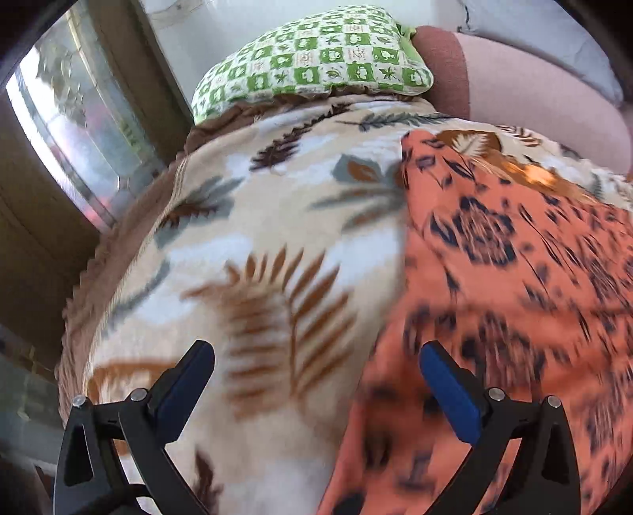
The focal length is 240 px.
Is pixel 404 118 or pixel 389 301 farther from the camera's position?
pixel 404 118

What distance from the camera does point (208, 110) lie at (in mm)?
400

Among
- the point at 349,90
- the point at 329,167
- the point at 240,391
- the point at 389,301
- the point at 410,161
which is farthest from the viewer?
the point at 349,90

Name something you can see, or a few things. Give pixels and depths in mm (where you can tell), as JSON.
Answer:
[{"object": "cream leaf-print blanket", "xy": [257, 197], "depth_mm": 284}, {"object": "pink cushion", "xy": [514, 90]}, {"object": "orange garment", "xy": [494, 258], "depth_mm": 157}, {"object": "green checked pillow", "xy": [316, 55]}, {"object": "window", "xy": [71, 130]}]

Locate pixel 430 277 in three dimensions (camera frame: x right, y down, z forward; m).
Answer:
(0.078, 0.004, 0.153)

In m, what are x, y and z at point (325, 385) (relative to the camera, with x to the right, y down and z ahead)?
(0.006, 0.074, 0.147)

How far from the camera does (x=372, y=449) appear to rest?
0.332 feet

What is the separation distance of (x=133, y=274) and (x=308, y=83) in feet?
1.370

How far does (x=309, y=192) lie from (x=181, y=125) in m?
0.862

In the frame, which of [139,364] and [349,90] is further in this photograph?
[349,90]

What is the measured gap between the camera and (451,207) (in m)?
0.177

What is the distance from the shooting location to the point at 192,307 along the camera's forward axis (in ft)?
0.686

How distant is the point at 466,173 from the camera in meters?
0.197

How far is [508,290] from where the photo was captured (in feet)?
0.474

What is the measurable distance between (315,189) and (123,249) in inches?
12.02

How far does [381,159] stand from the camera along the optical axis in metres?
0.282

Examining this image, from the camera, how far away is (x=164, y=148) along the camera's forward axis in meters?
0.699

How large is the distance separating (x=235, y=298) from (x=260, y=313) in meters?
0.031
